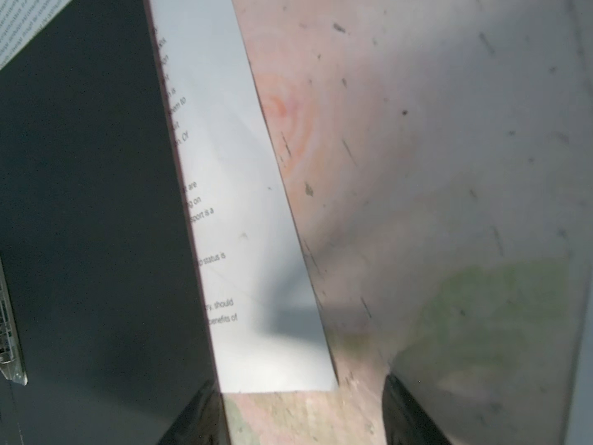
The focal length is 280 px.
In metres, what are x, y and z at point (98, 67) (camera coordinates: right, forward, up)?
(-0.098, 0.141, 0.072)

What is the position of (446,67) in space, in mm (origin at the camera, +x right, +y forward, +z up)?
(42, 79, 40)

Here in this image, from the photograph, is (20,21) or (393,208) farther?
(20,21)

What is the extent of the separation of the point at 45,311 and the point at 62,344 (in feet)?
0.083

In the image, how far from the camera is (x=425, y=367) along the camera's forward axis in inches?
3.46

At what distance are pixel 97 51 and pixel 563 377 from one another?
0.217 m

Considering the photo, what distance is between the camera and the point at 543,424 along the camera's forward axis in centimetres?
7.6

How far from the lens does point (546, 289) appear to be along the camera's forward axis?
0.240 feet

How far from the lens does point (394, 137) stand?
86 mm

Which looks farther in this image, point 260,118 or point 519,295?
point 260,118

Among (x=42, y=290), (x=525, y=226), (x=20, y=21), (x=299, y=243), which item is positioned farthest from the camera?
(x=42, y=290)

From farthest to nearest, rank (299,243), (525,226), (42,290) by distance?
(42,290) → (299,243) → (525,226)

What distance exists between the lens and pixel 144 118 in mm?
131

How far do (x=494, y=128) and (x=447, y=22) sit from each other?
0.030 m

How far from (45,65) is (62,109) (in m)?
0.027

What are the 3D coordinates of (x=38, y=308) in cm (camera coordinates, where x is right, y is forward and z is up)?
(-18.3, 19.5, -5.7)

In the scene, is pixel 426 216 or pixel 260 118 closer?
pixel 426 216

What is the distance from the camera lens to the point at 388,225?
8.9 centimetres

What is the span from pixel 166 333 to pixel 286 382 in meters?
0.068

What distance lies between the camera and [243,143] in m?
0.109

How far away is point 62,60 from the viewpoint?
15.3 centimetres

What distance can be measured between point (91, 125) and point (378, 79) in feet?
0.482

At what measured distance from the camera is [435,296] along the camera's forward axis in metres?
0.085
